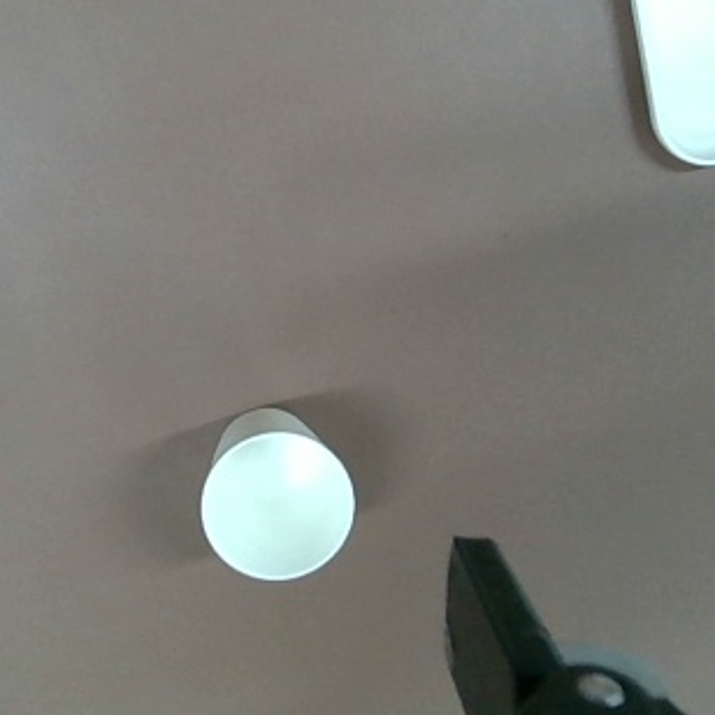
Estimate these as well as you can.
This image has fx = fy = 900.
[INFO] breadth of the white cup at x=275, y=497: 79mm
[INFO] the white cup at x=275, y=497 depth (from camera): 450mm
